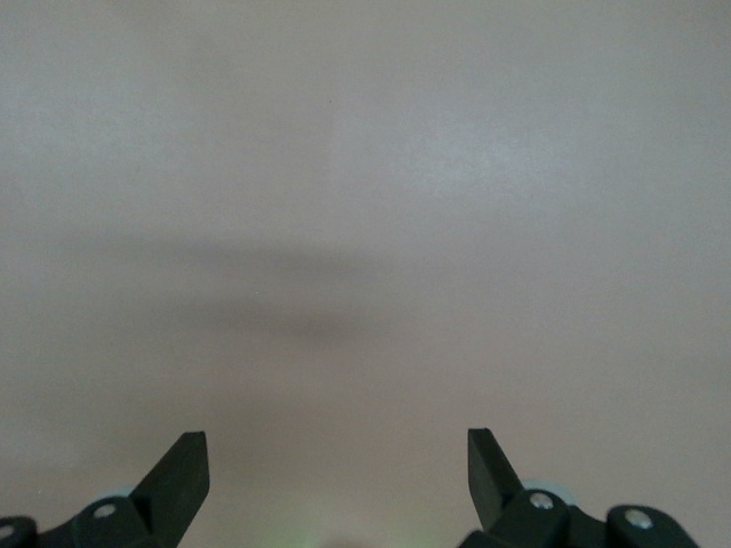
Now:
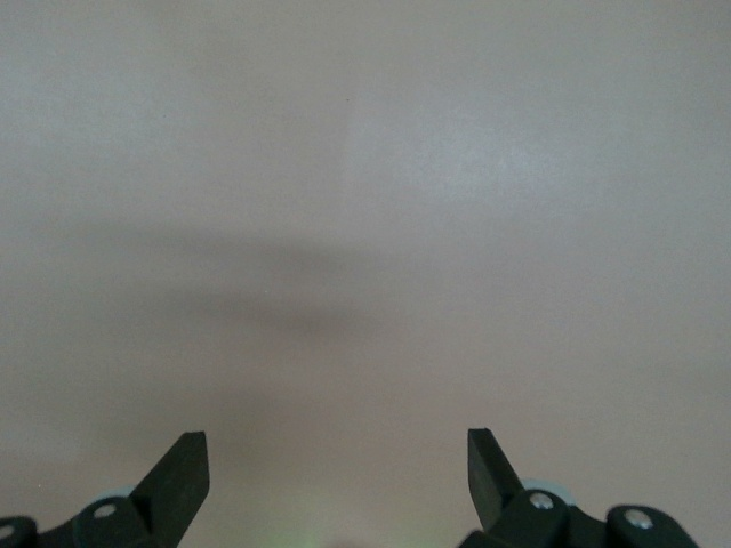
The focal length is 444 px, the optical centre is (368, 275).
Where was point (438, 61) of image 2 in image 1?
[417, 60]
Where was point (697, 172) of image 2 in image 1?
[677, 162]
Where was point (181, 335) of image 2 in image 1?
[174, 337]
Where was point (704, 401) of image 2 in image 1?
[693, 387]
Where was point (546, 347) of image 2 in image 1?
[535, 339]
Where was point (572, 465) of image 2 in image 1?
[565, 455]
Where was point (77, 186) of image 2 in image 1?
[68, 194]
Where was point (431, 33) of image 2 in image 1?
[410, 33]
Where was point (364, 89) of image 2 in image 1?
[347, 90]
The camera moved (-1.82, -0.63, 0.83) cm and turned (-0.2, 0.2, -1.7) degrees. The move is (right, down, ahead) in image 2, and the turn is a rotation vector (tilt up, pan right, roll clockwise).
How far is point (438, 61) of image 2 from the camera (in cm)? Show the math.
Match in image 1: (417, 60)
Lens distortion: small
Corrected for the turn = (417, 60) rotated by (0.2, -0.2, 1.7) degrees = (422, 60)
Disparity in x = 422 - 438 = -16 px
Pixels from centre = 422 - 368 = 54 px
Depth = (focal length × move right - pixels from centre × move ahead) / disparity = (444 × (-1.82) - 54 × 0.83) / (-16) = (-808.08 - 44.82) / (-16) = -852.9 / (-16) = 53.3 cm
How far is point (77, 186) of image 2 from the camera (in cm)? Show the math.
Match in image 1: (68, 194)
Lens distortion: small
Corrected for the turn = (68, 194) rotated by (0.2, -0.2, 1.7) degrees = (68, 183)
Disparity in x = 68 - 77 = -9 px, too small to triangulate
Depth by eye ≈ 60.0 cm
